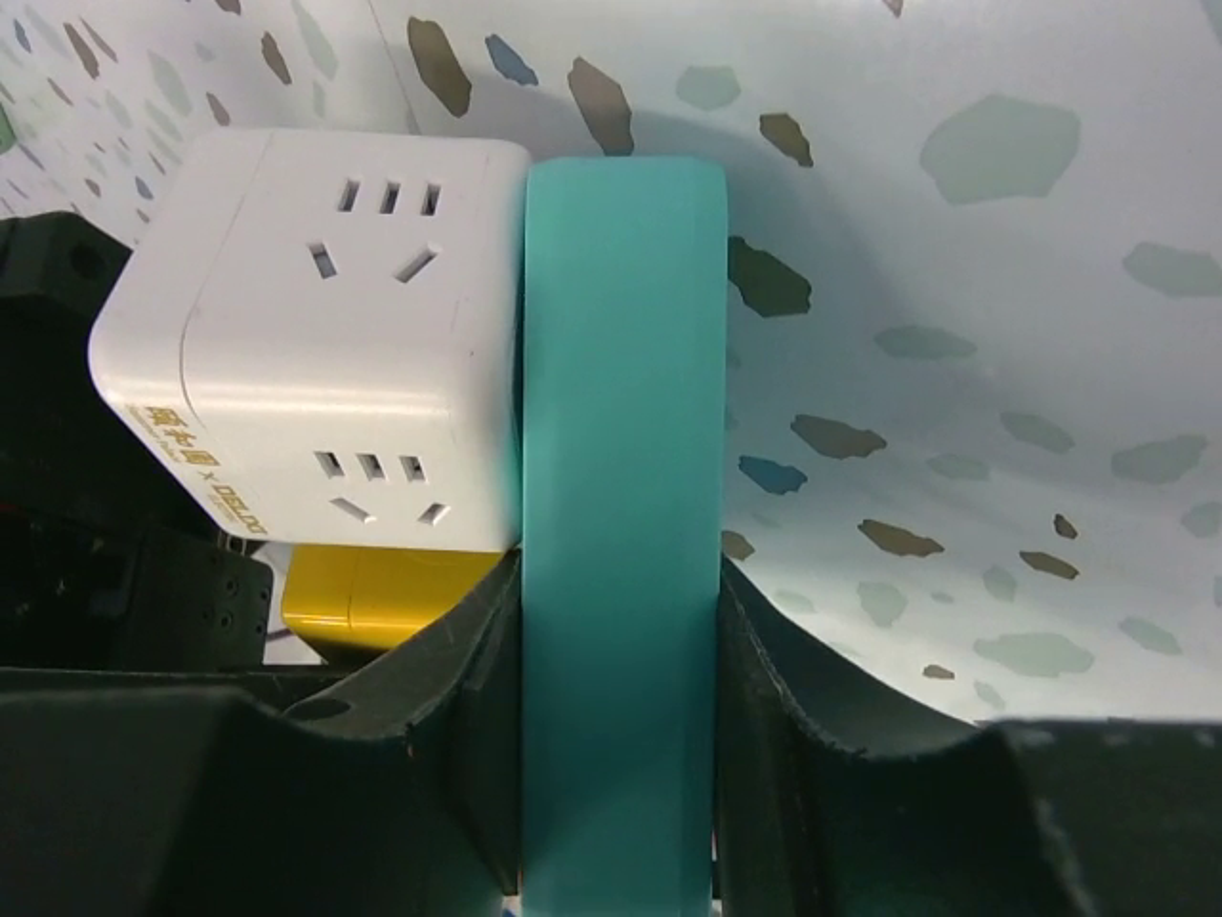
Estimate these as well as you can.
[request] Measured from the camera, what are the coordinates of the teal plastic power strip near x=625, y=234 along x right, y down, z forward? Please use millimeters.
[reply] (0, -35, 112)
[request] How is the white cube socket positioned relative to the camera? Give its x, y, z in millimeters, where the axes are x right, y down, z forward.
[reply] (-45, -18, 103)
